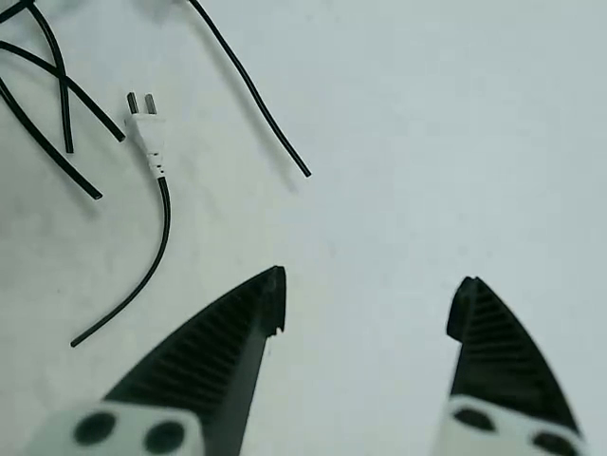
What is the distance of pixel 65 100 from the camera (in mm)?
269

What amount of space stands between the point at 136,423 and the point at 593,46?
15.39 inches

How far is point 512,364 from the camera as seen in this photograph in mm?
88

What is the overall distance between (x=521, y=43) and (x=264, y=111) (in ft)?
0.65

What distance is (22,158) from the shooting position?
0.880ft

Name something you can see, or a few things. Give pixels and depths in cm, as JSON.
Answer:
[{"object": "loose white two-prong plug", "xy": [145, 128], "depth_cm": 26.7}]

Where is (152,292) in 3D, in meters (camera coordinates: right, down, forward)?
(-0.096, 0.045, 0.281)

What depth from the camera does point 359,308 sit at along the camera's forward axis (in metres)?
0.30

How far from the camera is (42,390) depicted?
27.3 cm

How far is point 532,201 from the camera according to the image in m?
0.32

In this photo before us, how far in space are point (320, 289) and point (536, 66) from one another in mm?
228

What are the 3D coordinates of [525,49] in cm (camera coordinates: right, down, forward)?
(16.6, -12.6, 31.7)

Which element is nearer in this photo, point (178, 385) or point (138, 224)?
point (178, 385)

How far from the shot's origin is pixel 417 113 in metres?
0.31

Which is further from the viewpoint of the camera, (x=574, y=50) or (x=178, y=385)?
(x=574, y=50)

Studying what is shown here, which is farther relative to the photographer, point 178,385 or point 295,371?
point 295,371

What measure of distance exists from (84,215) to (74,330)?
2.88 inches

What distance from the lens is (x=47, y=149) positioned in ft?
0.88
